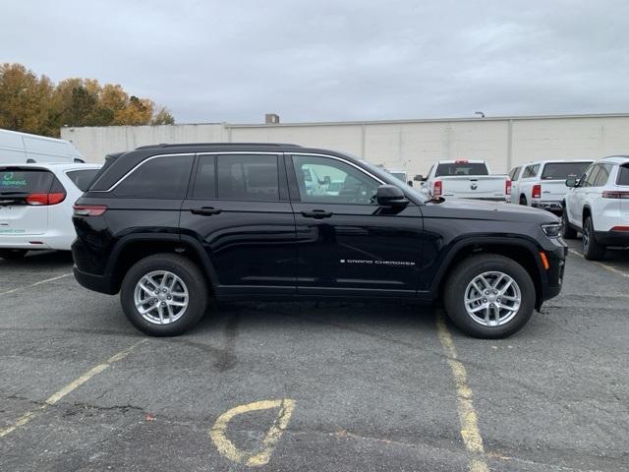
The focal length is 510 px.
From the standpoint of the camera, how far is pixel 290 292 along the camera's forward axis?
16.1 ft

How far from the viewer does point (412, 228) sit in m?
4.74

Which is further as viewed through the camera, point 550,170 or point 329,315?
point 550,170

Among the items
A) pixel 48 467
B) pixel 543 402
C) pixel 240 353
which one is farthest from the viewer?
pixel 240 353

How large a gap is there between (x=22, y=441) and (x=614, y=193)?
805 cm

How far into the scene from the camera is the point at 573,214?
9.94 meters

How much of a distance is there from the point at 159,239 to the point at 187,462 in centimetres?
245

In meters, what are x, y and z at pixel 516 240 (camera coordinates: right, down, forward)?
(1.85, 0.04, 4.70)

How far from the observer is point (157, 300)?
496cm

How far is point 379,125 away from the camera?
25609 mm

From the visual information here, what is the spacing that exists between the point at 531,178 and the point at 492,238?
402 inches

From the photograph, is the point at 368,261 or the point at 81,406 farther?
the point at 368,261

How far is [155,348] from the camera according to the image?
15.5ft

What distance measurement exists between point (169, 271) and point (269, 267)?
0.96 metres

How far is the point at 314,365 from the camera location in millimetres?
4289

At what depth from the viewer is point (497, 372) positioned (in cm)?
412

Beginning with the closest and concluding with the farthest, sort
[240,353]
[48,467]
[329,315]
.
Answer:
[48,467] < [240,353] < [329,315]

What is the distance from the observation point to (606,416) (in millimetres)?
3404

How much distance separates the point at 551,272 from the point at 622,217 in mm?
3878

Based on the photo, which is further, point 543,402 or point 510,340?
point 510,340

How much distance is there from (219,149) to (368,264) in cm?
184

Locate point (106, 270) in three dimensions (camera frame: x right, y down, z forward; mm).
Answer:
(-2017, 339, 4988)

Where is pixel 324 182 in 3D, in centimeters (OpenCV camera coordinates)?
(10, -52, 495)
